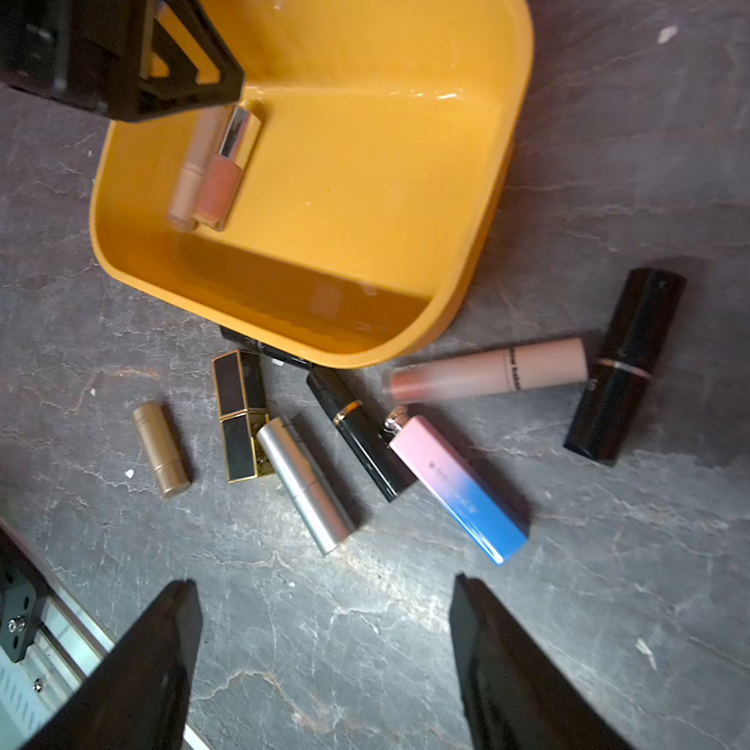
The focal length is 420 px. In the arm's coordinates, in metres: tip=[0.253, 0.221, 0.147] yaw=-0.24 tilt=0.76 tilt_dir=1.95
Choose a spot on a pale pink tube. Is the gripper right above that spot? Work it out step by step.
Pale pink tube: at (534, 365)
Spot straight below the gripper: (445, 515)
Error right in the picture ≈ 0.041 m
Error up in the picture ≈ 0.065 m
Picture right, in the arm's axes = (cos(yaw), sin(yaw)) = (cos(-0.24), sin(-0.24)) = (0.971, -0.238)
Picture up, in the arm's axes = (-sin(yaw), cos(yaw)) = (0.238, 0.971)
Move = error right × picture right + error up × picture up = 0.041 × (0.971, -0.238) + 0.065 × (0.238, 0.971) = (0.055, 0.053) m
Goal = tip + move = (0.253, 0.221) + (0.055, 0.053) = (0.308, 0.274) m
Length of the move = √(0.055² + 0.053²) = 0.076 m
Lined up (within 0.02 m)? 0.076 ≥ 0.02, so no
